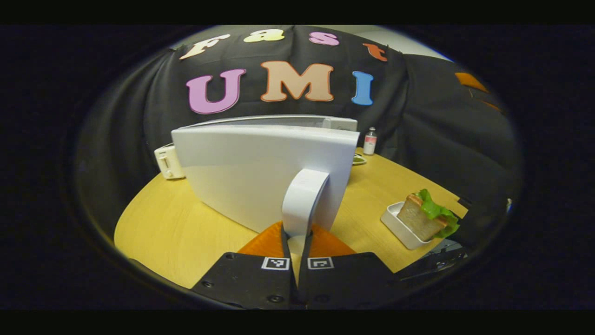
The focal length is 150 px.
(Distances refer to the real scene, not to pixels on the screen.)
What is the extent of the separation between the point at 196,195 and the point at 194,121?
1.584ft

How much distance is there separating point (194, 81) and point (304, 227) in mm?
780

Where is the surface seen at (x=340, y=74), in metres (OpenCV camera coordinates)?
(0.218, -0.550, 0.576)

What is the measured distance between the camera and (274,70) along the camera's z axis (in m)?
0.514

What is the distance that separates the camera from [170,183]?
42.3 cm

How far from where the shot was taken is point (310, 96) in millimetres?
613

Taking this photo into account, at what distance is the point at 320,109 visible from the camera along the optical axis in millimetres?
660

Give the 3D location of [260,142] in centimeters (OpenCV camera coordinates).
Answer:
(-3.2, -2.9, 12.6)

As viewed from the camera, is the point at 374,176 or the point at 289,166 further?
the point at 374,176

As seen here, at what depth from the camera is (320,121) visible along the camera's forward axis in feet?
1.047

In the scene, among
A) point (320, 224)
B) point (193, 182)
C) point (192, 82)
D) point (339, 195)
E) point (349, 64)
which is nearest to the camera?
point (339, 195)

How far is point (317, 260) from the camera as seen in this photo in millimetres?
73

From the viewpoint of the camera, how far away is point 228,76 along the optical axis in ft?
1.563

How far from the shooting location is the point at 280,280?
0.056 meters

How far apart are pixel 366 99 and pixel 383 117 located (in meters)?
0.178

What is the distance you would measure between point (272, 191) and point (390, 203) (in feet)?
1.143

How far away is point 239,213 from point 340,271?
0.203m

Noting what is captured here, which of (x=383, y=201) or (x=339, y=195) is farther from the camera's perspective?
(x=383, y=201)

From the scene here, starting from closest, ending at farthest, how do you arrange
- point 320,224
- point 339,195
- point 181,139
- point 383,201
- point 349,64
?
point 339,195
point 320,224
point 181,139
point 383,201
point 349,64

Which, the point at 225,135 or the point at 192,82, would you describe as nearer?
the point at 225,135

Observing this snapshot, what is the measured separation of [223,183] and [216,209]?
13.1cm

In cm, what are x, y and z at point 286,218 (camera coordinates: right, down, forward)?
(-0.8, 4.3, 11.1)

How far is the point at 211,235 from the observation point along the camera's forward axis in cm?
23.8
